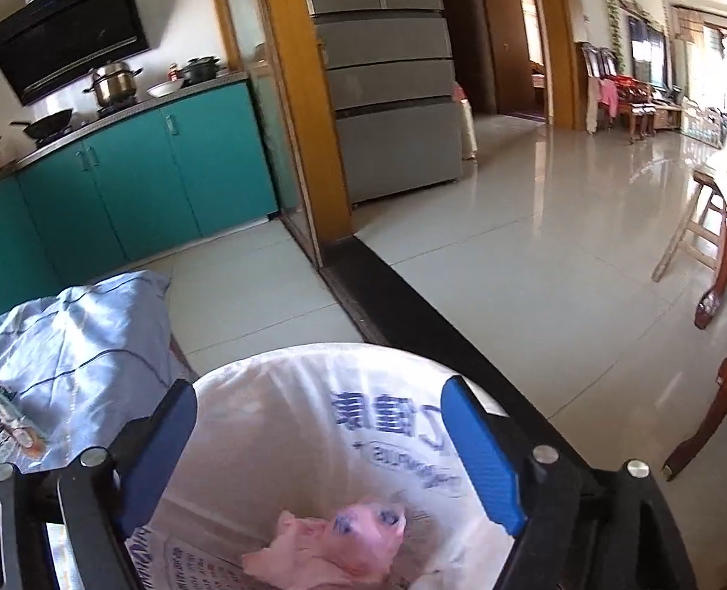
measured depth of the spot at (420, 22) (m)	1.42
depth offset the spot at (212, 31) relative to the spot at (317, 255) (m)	0.24
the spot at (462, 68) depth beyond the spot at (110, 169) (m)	2.58
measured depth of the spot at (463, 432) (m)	0.10
